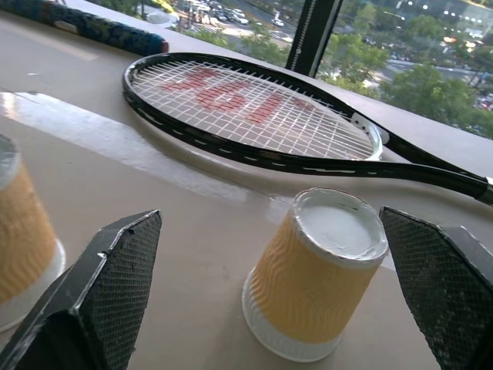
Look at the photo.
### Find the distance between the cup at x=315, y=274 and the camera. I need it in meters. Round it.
0.12

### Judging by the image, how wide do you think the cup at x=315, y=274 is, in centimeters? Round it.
4

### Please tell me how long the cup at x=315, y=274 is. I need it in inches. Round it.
3

